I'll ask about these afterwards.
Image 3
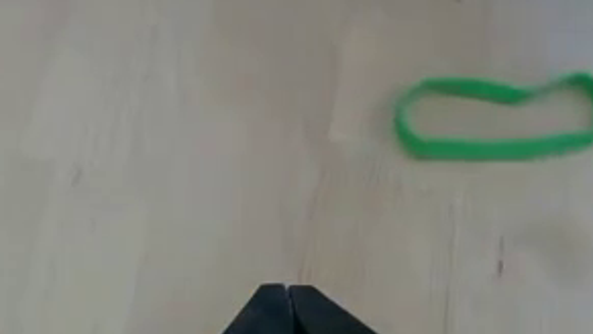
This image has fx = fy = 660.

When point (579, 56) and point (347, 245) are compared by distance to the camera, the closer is point (347, 245).
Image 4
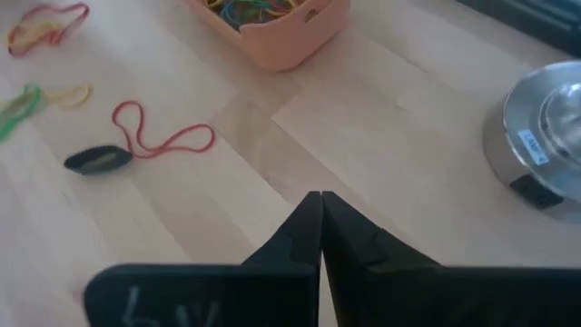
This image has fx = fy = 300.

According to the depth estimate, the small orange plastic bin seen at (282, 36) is 10.2 inches from the camera.
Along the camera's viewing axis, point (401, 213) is 9.5 inches out.
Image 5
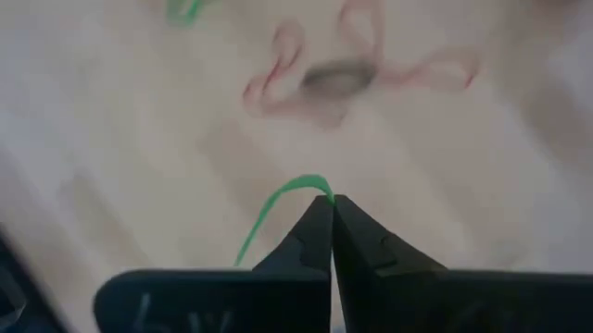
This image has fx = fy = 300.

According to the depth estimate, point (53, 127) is 10.4 inches from the camera.
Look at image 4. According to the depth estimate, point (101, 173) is 11.7 inches from the camera.
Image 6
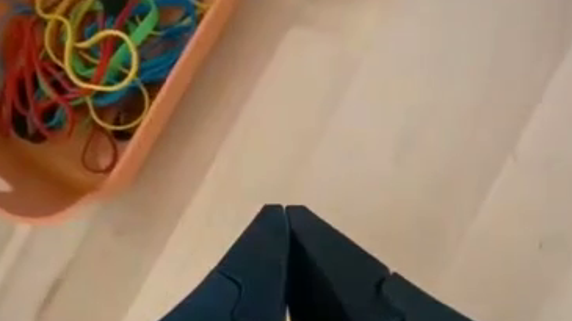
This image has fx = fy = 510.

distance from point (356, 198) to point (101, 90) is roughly 6.0 inches
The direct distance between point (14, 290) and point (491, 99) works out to 12.1 inches.
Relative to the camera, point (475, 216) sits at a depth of 11.2 inches.
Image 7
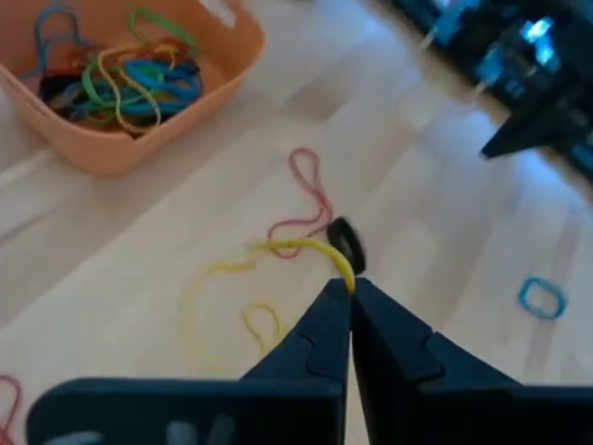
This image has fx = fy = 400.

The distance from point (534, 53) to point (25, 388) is 19.9 inches.
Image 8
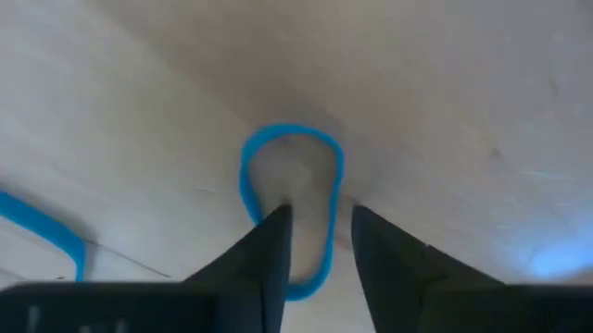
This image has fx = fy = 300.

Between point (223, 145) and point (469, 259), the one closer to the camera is point (223, 145).
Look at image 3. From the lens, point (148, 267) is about 7.4 inches away.
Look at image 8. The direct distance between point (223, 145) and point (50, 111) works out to 1.8 inches.
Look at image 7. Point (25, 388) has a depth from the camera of 9.9 inches.
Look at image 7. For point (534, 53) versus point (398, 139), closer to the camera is point (534, 53).
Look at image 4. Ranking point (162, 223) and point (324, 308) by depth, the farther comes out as point (162, 223).
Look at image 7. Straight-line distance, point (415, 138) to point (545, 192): 8.7 inches.
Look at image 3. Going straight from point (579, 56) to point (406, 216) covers 3.6 inches.
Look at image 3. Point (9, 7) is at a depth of 8.2 inches.
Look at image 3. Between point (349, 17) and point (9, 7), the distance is 4.5 inches.
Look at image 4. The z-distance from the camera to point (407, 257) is 2.5 inches.
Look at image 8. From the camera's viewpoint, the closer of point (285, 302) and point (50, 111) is point (50, 111).
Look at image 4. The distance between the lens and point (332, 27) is 11.9 inches.
